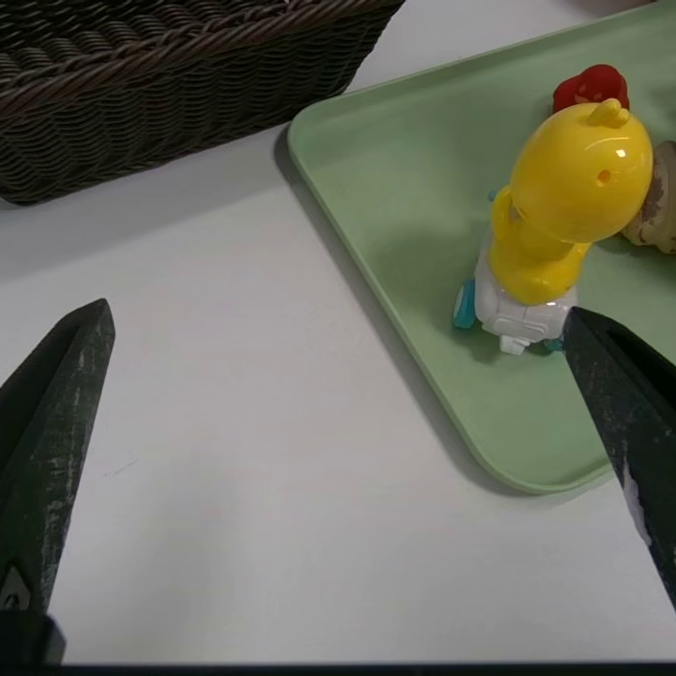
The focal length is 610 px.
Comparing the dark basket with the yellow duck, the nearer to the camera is the yellow duck.
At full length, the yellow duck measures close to 8.5 cm.
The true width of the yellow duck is 4.7 cm.
